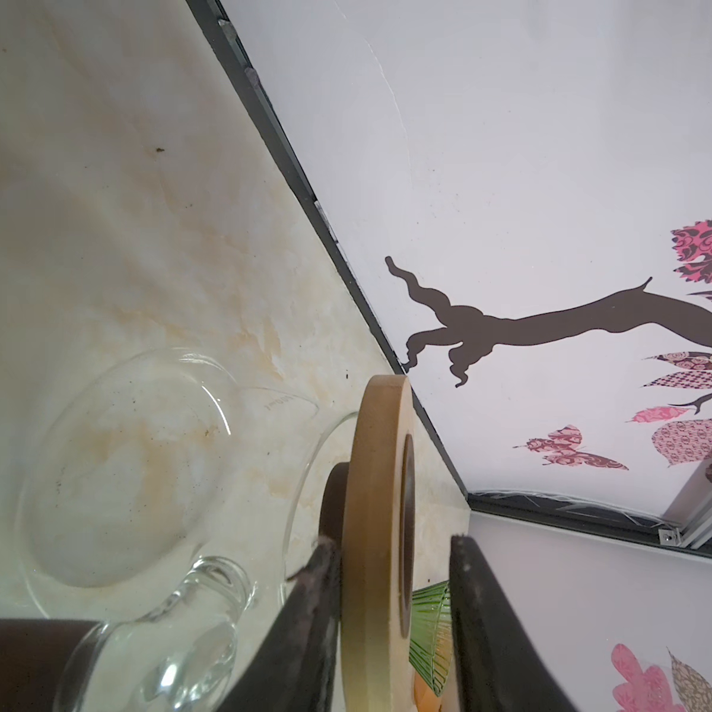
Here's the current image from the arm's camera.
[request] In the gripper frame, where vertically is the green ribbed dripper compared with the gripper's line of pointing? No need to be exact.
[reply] Down: 14 inches.
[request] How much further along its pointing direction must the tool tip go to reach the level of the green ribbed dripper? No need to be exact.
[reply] 6 inches.
